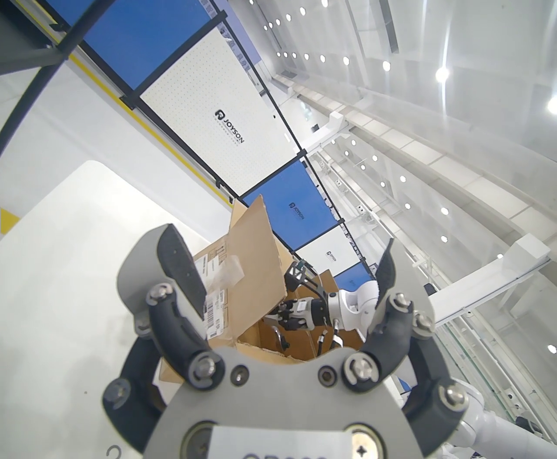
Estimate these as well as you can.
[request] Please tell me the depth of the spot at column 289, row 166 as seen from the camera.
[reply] 2.7 m.
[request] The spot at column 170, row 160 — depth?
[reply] 2.0 m.
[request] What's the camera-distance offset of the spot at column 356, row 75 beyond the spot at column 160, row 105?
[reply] 4.6 m.
